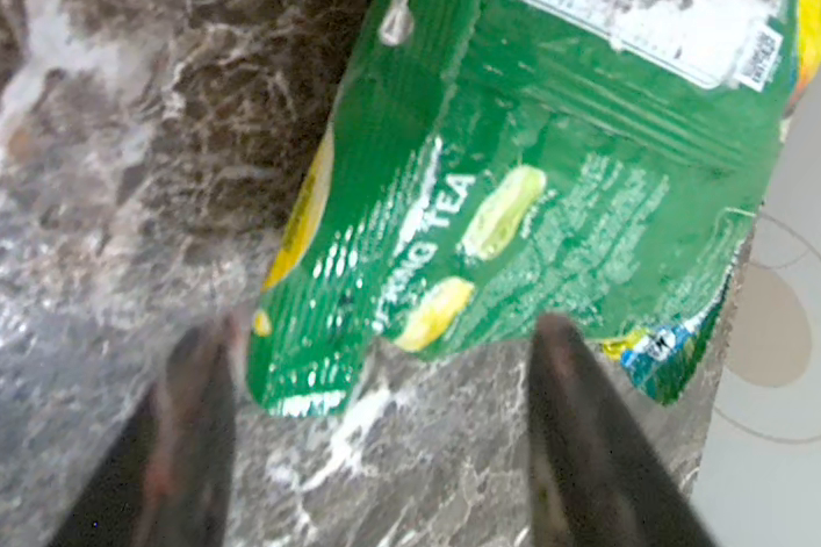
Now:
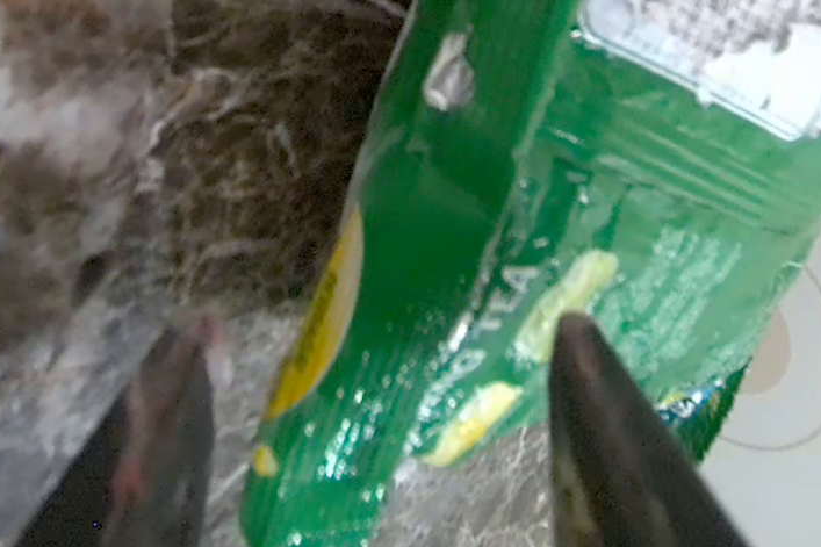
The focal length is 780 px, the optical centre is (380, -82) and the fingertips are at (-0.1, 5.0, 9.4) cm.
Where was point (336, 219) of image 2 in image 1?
[319, 143]
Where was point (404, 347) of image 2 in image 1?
[366, 231]
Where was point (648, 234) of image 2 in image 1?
[574, 157]
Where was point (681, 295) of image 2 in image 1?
[615, 218]
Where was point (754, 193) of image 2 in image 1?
[675, 131]
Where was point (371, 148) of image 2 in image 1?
[343, 84]
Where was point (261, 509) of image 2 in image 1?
[260, 362]
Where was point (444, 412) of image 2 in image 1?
[408, 299]
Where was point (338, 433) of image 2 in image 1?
[318, 302]
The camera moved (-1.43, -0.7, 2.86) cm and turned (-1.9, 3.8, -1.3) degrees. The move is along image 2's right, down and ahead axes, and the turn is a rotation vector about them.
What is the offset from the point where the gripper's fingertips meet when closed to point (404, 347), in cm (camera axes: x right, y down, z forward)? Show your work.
In image 1: (366, 231)
Lens distortion: small
Corrected for the turn = (366, 231) rotated by (1.9, -3.8, 1.3) degrees = (308, 201)
Shift in y = 201 - 347 = -146 px
Pixels from centre = 201 - (-82) = 283 px
Depth = (focal length * move down - pixels from centre * move ahead) / shift = (780 * (-0.7) - 283 * 2.86) / (-146) = (-546 - 809.38) / (-146) = -1355.38 / (-146) = 9.3 cm
Right of the camera ~ 0.3 cm
Down from the camera ~ 4.8 cm
From the fingertips = (right, down, depth) - fingertips = (0.3, 4.8, 9.3) - (-0.1, 5.0, 9.4) = (0.4, -0.2, -0.1) cm
Would the fingertips close on that exact spot? yes
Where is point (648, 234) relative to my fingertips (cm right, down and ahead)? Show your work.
In image 1: (574, 157)
Lens distortion: small
Corrected for the turn = (574, 157) rotated by (1.9, -3.8, 1.3) degrees = (513, 130)
Shift in x = 513 - 648 = -135 px
Pixels from centre = 513 - 380 = 133 px
Depth = (focal length * move right - pixels from centre * move ahead) / shift = (780 * (-1.43) - 133 * 2.86) / (-135) = (-1115.4 - 380.38) / (-135) = -1495.78 / (-135) = 11.1 cm
Right of the camera ~ 3.8 cm
Down from the camera ~ 4.2 cm
From the fingertips = (right, down, depth) - fingertips = (3.8, 4.2, 11.1) - (-0.1, 5.0, 9.4) = (3.9, -0.8, 1.7) cm
Would the fingertips close on that exact spot? no
